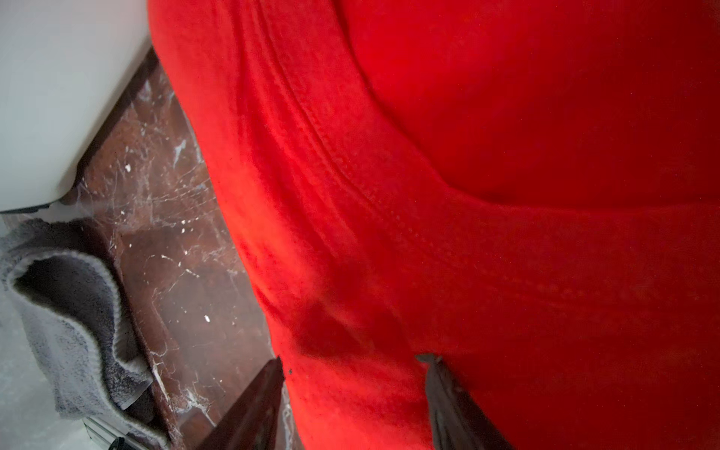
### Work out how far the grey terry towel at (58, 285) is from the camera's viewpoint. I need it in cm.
21.9 centimeters, roughly.

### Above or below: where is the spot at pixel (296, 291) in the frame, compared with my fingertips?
In the frame, the spot at pixel (296, 291) is above the fingertips.

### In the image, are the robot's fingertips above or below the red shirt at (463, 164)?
In the image, the robot's fingertips are below the red shirt at (463, 164).

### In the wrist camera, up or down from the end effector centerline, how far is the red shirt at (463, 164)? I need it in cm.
Go 7.0 centimeters up.

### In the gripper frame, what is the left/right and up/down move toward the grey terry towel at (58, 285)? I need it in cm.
Move 25.1 centimeters to the left and 5.3 centimeters down.

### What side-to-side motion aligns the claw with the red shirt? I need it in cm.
That's 3.3 centimeters to the right.

